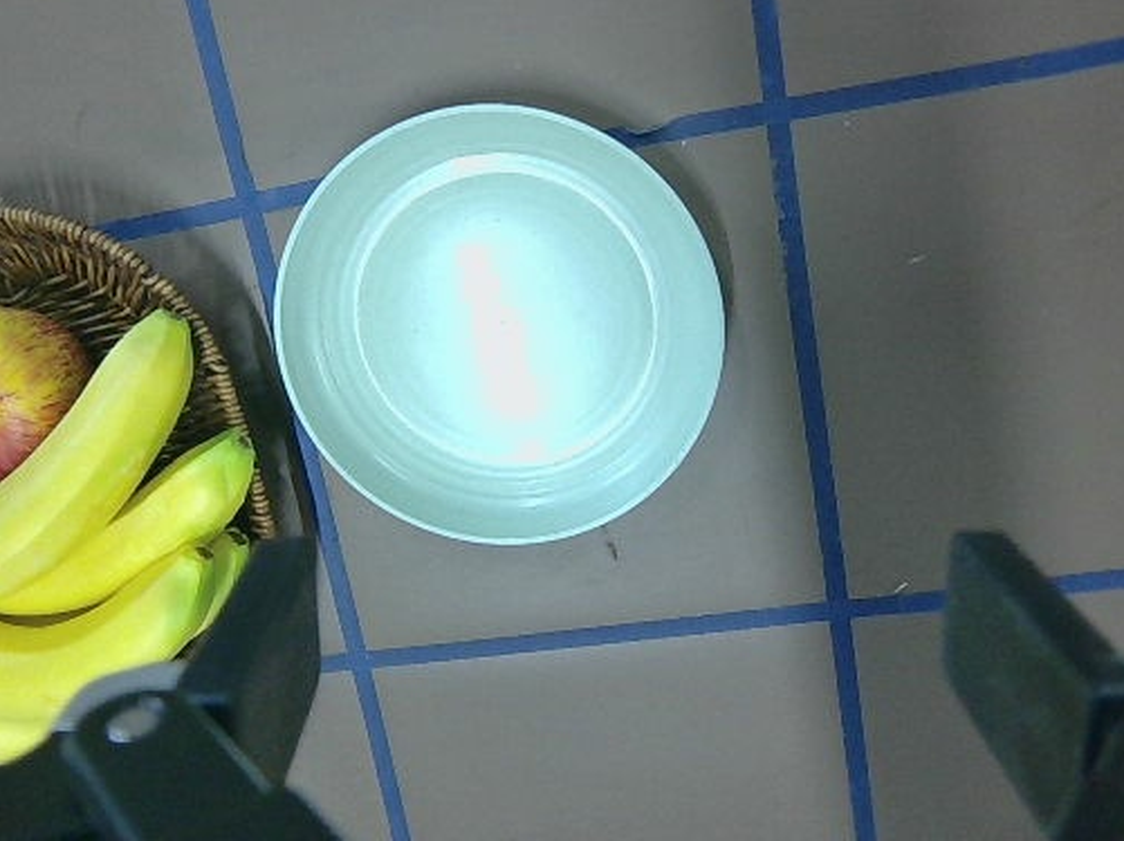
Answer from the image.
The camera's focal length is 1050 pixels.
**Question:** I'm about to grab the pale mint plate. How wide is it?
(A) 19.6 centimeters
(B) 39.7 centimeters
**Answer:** A

